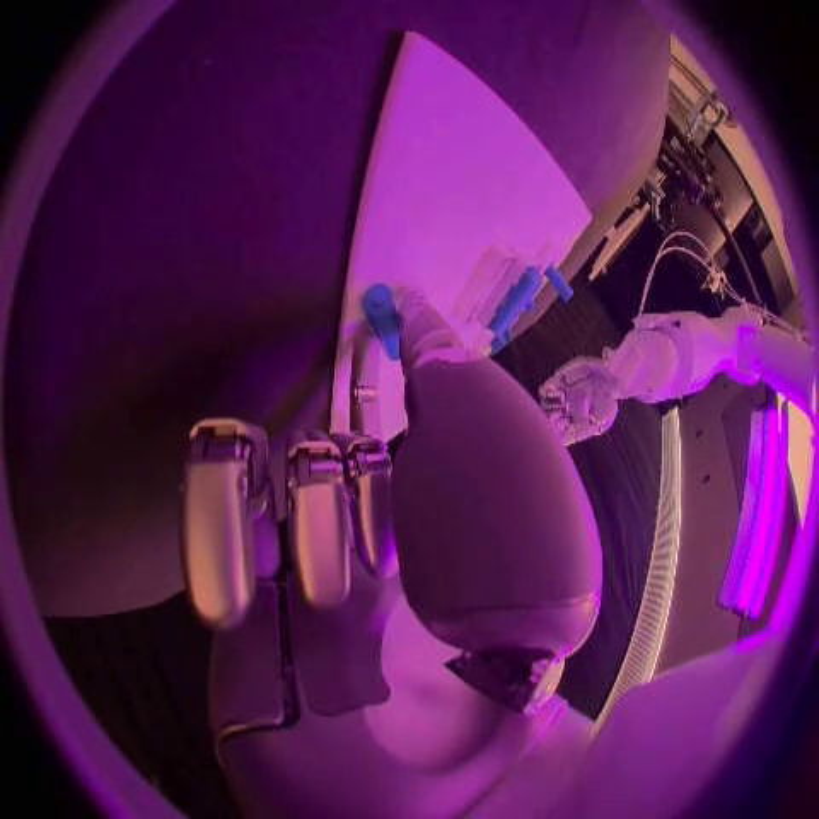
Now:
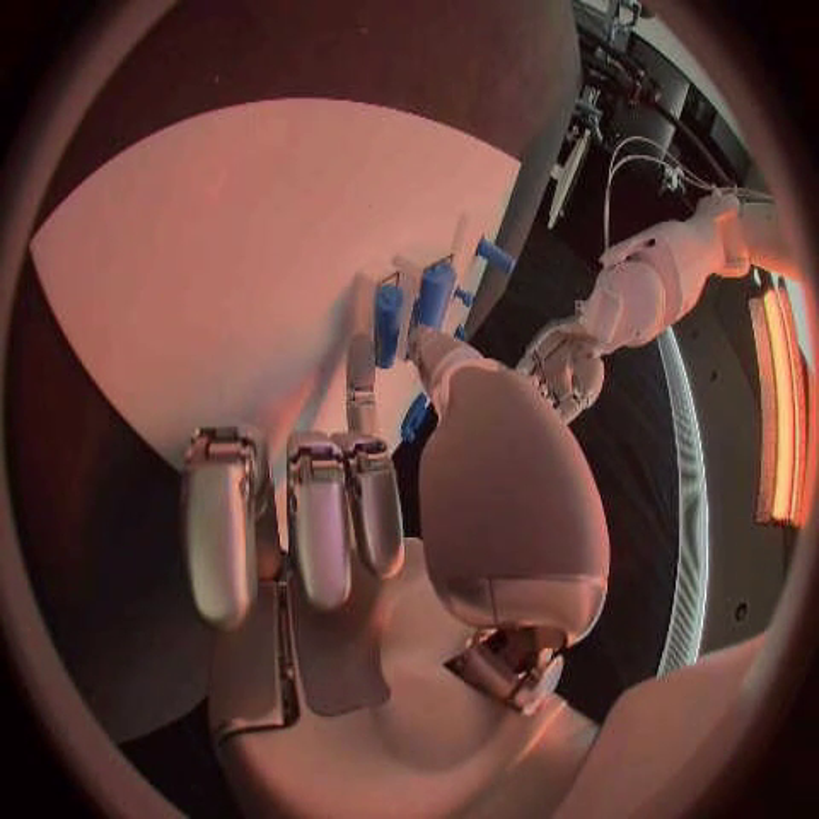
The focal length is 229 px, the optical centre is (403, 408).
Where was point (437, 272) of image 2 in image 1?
[531, 273]
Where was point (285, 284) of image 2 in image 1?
[468, 224]
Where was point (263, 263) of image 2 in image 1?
[469, 202]
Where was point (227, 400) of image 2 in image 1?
[401, 275]
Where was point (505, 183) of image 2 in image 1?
[576, 228]
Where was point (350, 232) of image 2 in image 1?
[502, 217]
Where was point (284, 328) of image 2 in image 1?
[450, 252]
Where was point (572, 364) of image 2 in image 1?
[591, 396]
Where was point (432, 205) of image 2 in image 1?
[538, 225]
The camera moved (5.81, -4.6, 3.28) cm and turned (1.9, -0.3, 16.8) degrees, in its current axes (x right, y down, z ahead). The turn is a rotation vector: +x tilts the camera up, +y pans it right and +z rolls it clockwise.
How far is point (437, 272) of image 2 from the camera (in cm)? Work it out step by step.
Match in image 1: (531, 273)
Lens distortion: too large to triangulate
Estimated depth ~ 13.6 cm
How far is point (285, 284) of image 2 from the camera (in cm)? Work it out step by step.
Match in image 1: (468, 224)
Lens distortion: too large to triangulate
Estimated depth ~ 7.8 cm
